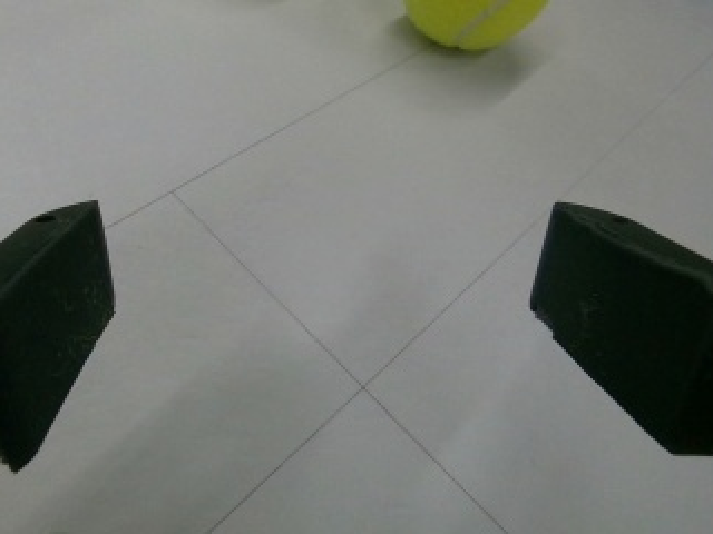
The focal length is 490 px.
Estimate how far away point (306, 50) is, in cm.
21.9
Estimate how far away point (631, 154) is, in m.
0.196
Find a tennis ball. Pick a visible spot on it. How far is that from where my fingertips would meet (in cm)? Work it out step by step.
Where the fingertips would meet: pixel (313, 246), depth ≈ 10.8 cm
Tennis ball: pixel (471, 25), depth ≈ 19.8 cm
Forward = object depth - fingertip depth = 19.8 - 10.8 = 9.0 cm
Right of the fingertips ≈ 6.9 cm
Down from the fingertips ≈ -9.5 cm
Distance = sqrt(forward^2 + right^2 + down^2) = sqrt(9.0^2 + 6.9^2 + (-9.5)^2) = 14.8 cm
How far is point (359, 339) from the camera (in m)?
0.142
